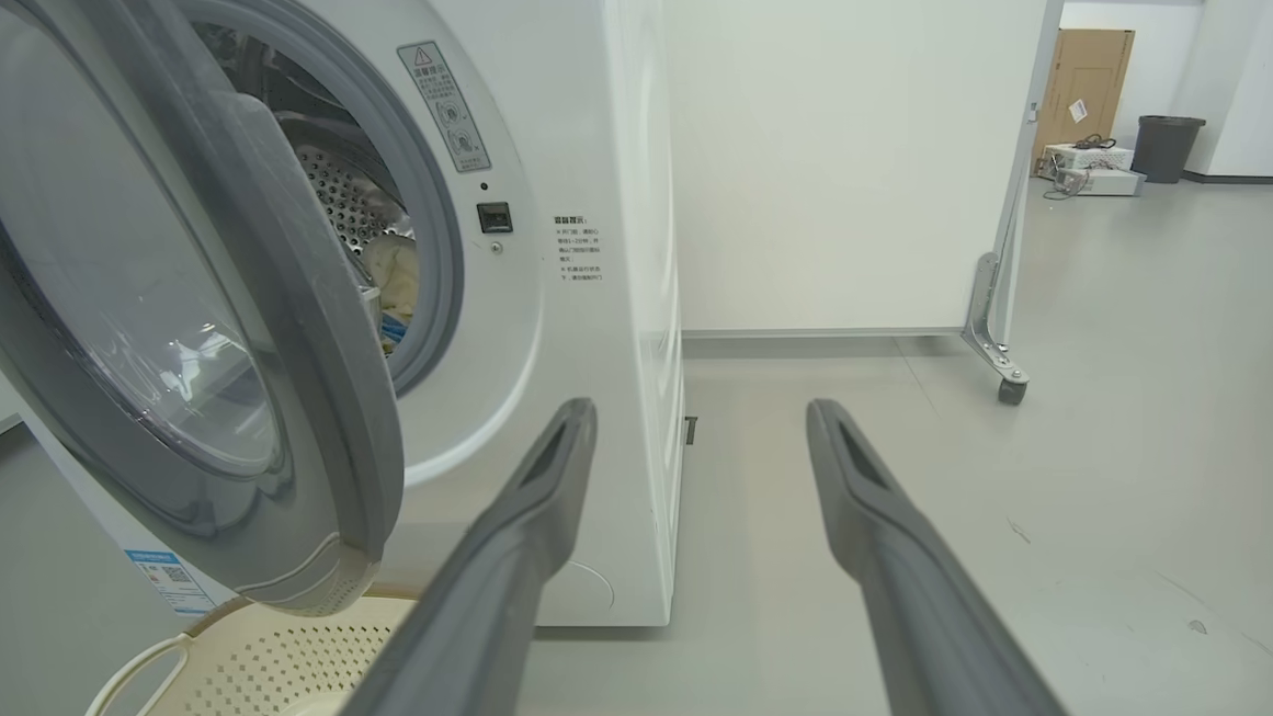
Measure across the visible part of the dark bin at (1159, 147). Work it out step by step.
Actual span: about 24.5 cm
Edge pixels: (1136, 144), (1189, 153)
Span in pixels = sqrt((1189 - 1136)^2 + (153 - 144)^2) = 54 px
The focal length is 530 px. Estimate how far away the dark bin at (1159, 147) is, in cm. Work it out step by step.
Depth = focal length * actual span / span in pixels = 530 * 24.5 / 54 = 240.5 cm
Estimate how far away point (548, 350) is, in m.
0.398
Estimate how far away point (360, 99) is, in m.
0.326
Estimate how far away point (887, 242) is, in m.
0.931
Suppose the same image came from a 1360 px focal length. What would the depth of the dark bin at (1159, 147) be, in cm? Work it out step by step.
Depth = focal length * actual span / span in pixels = 1360 * 24.5 / 54 = 617.0 cm
